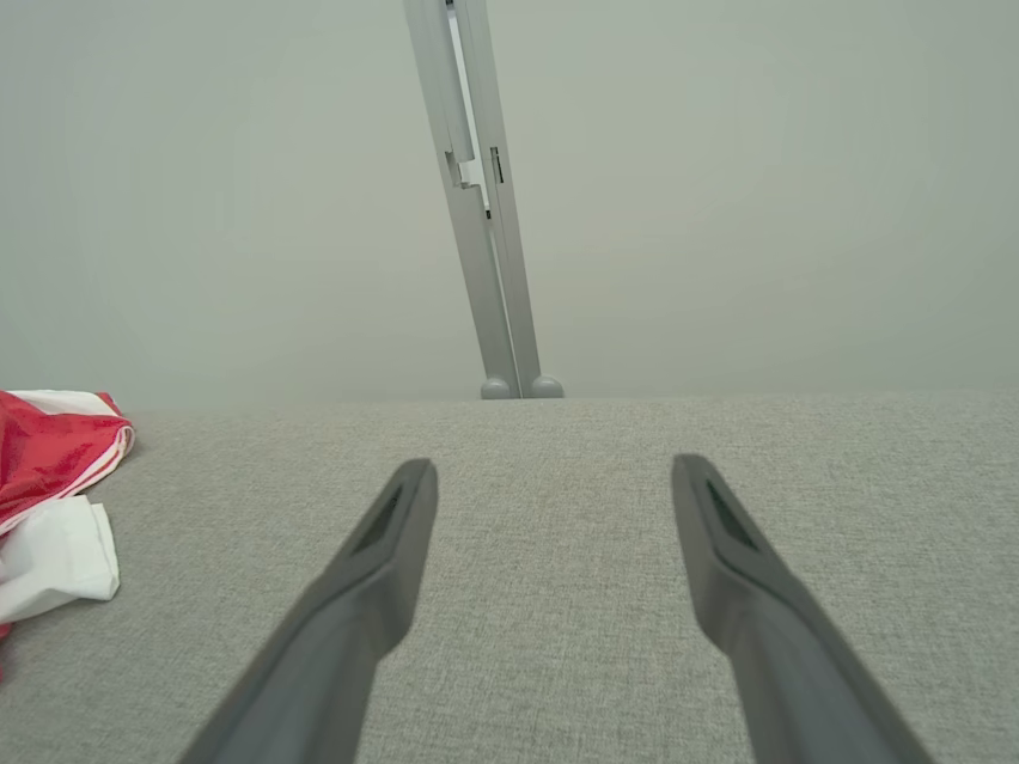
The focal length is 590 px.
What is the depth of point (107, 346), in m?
0.885
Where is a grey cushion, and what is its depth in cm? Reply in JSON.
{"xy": [905, 503], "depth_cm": 26.0}
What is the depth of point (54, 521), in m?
0.321
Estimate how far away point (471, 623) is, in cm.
23.3
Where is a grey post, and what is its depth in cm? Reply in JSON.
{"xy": [479, 240], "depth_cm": 66.1}
